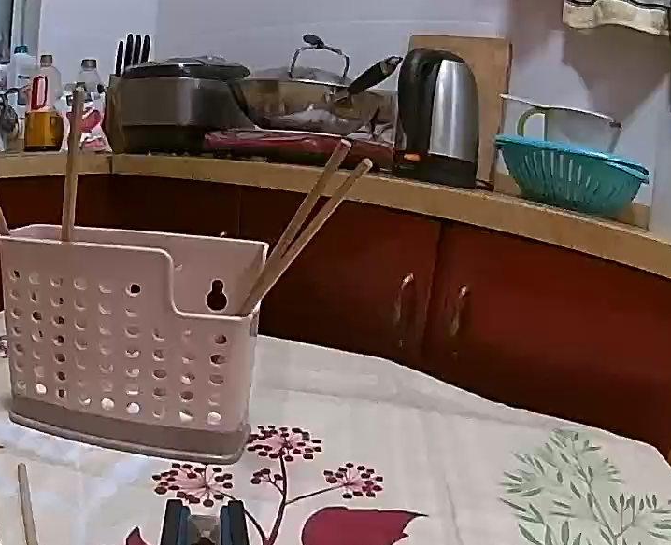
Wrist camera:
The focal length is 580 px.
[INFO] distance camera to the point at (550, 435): 50.0 centimetres.
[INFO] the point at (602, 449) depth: 48.8 centimetres.
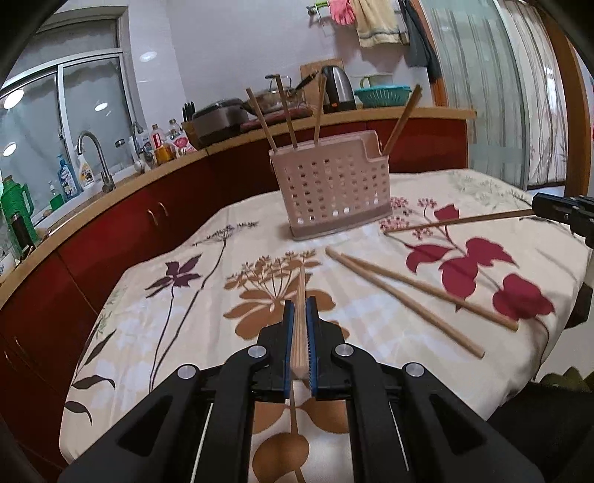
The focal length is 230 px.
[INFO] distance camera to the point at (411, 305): 21.1 centimetres.
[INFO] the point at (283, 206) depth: 57.0 centimetres.
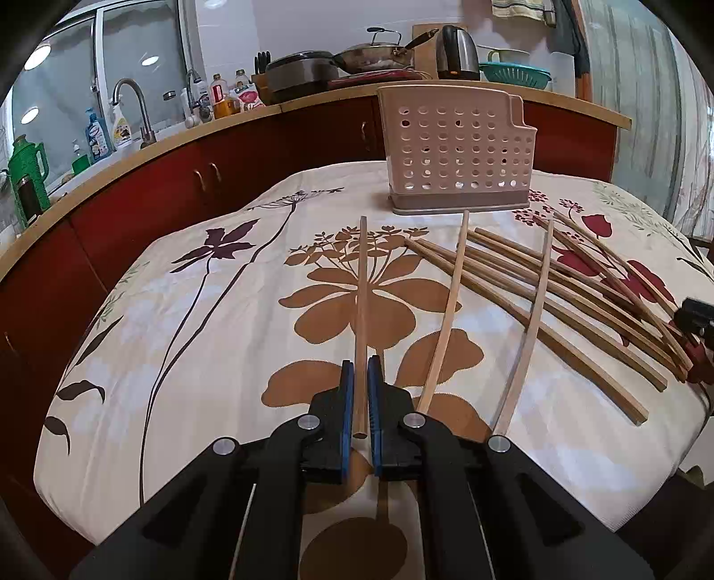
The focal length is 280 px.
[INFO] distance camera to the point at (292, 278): 23.1 centimetres.
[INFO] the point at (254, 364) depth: 16.5 centimetres.
